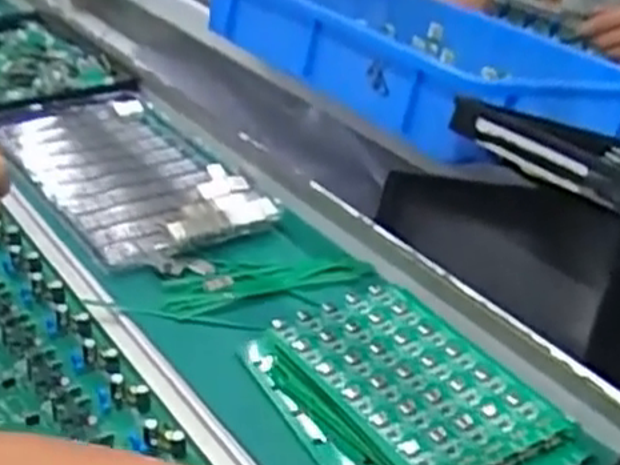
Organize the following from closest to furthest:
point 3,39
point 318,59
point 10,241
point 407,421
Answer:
point 407,421 → point 10,241 → point 318,59 → point 3,39

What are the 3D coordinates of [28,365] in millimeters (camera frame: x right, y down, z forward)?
(-184, 87, 579)

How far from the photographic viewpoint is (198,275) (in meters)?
0.68

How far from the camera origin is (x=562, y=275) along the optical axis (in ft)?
2.40

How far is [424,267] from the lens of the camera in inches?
25.59

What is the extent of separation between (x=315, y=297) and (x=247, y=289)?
0.177ft

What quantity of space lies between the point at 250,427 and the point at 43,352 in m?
0.14

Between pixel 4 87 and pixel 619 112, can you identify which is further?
pixel 4 87

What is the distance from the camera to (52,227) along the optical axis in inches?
29.47

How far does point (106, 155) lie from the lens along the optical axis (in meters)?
0.84

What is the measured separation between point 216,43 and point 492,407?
730 mm

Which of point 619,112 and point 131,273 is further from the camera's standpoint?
point 619,112

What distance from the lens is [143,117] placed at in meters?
0.93

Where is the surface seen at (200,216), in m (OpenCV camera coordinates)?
(-0.092, -0.013, 0.746)

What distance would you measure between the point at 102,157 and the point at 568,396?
479 mm

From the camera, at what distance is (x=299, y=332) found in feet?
1.95

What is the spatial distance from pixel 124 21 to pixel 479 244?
965 mm

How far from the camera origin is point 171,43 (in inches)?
52.92

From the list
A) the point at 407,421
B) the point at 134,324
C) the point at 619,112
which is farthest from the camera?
the point at 619,112

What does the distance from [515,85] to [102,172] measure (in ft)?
1.23

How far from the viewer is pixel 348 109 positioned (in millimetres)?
901

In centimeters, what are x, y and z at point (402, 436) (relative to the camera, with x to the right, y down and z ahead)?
(5.2, 11.6, 50.9)

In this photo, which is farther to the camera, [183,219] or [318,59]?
[318,59]
